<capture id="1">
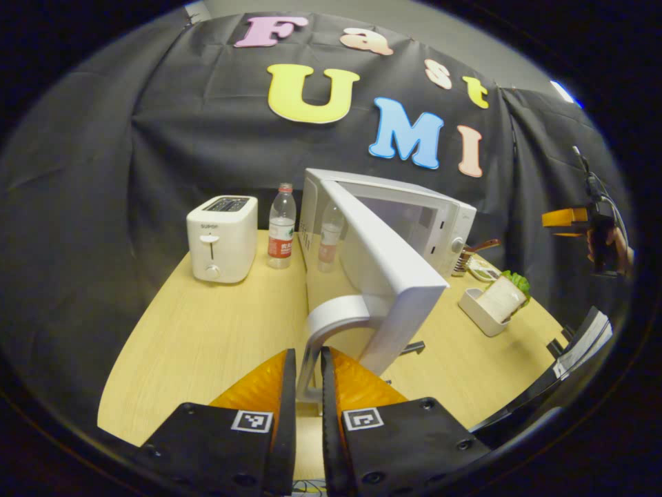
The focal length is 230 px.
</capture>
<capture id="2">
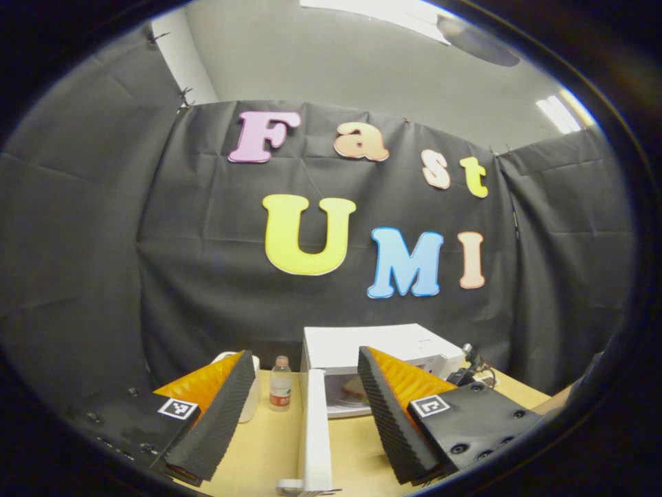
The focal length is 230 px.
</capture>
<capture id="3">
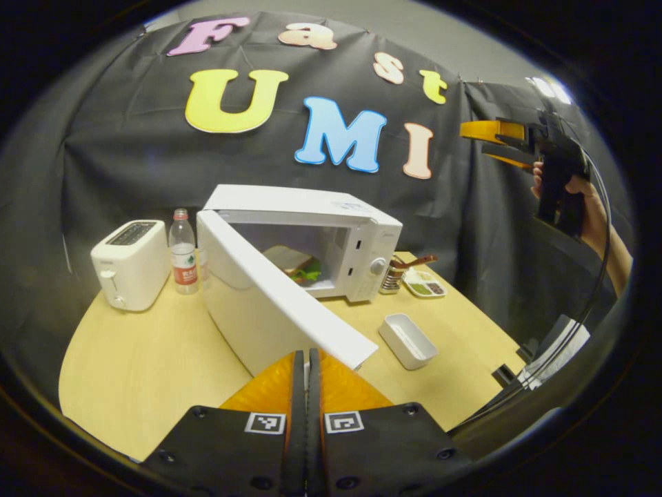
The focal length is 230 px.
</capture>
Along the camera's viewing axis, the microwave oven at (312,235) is 66.3 cm out.
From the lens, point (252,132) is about 61.0 cm away.
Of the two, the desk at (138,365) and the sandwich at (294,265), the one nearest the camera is the desk.
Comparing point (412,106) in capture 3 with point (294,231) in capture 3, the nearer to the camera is point (294,231) in capture 3.
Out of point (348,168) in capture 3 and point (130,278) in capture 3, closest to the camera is point (130,278) in capture 3.
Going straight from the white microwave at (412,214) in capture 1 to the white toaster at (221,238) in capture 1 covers 55.2 cm.
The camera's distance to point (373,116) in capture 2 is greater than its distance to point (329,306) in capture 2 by 14.6 cm.
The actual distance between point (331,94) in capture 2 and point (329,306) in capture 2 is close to 233.4 cm.
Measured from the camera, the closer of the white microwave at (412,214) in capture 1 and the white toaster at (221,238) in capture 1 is the white toaster.
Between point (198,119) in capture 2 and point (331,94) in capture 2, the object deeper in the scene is point (331,94) in capture 2.
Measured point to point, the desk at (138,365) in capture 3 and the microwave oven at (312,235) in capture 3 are 60.2 cm apart.
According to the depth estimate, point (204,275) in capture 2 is 69.2 cm from the camera.
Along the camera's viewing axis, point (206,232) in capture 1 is 39.4 cm out.
